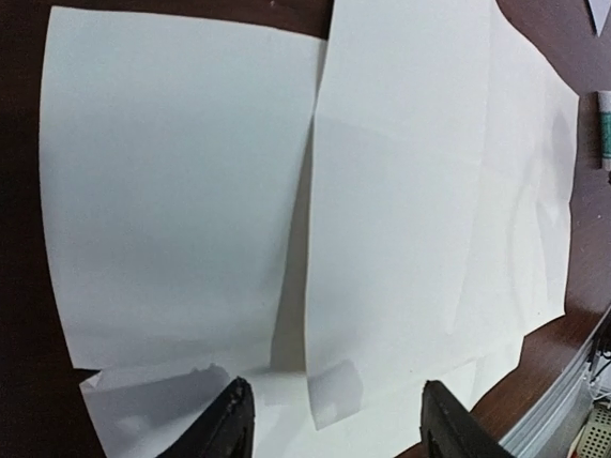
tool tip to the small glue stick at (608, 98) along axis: 10.2 in
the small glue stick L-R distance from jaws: Right 11.4 in
